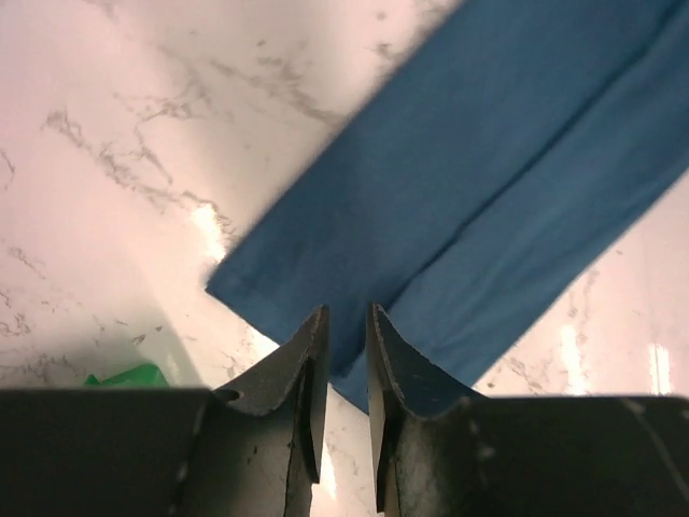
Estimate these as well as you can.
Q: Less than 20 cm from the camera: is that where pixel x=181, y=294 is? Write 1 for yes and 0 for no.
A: 0
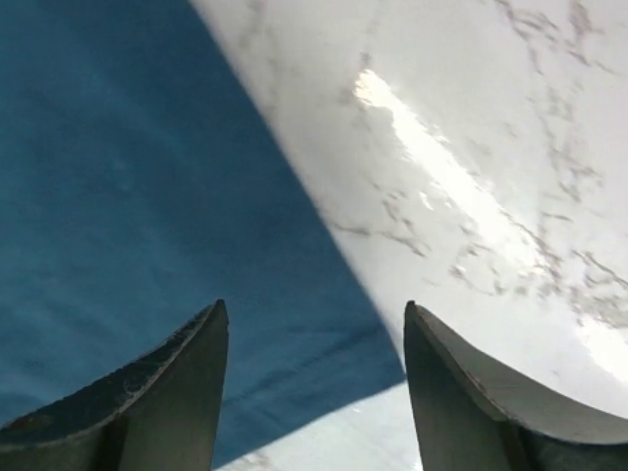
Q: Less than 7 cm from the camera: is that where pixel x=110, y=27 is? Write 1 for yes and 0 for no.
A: 0
